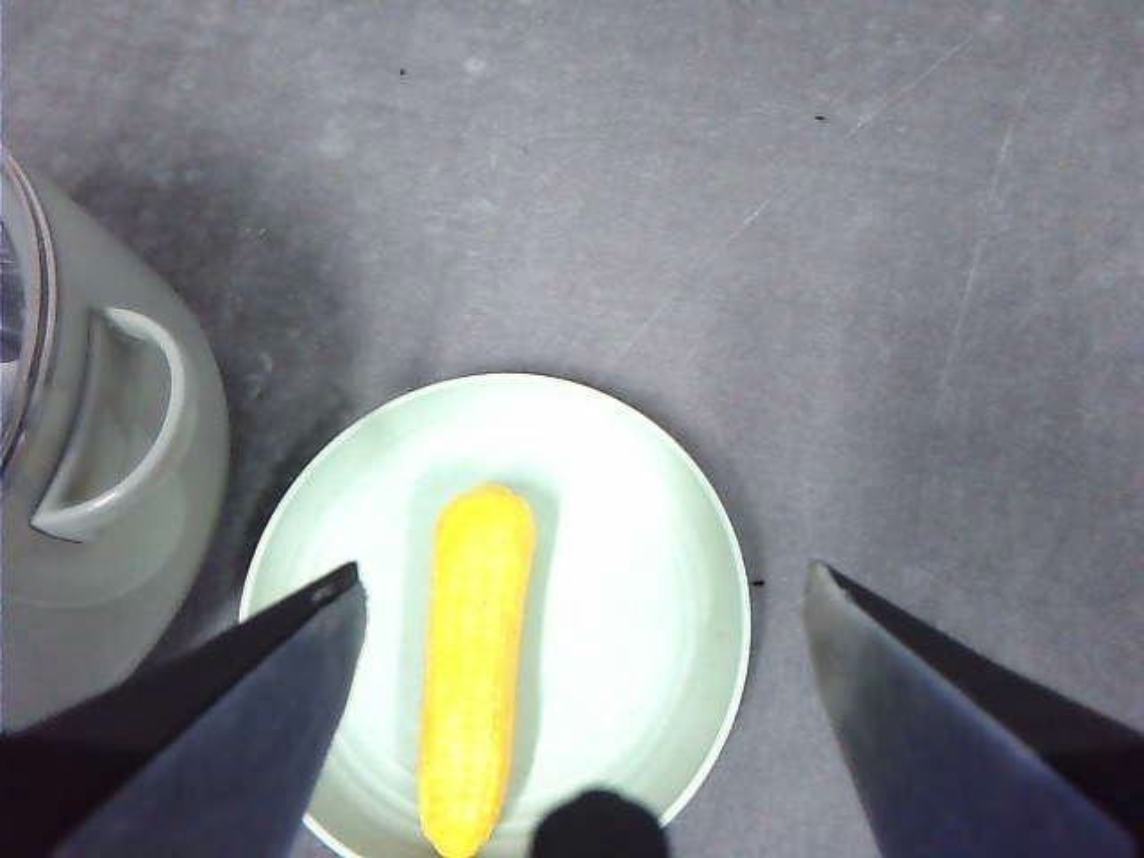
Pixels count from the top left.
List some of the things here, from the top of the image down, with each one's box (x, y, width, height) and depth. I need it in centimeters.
1. gray pot: [0, 156, 227, 575]; 26.1 cm
2. light green plate: [241, 375, 508, 483]; 33.1 cm
3. yellow corn cob: [418, 484, 116, 374]; 31.2 cm

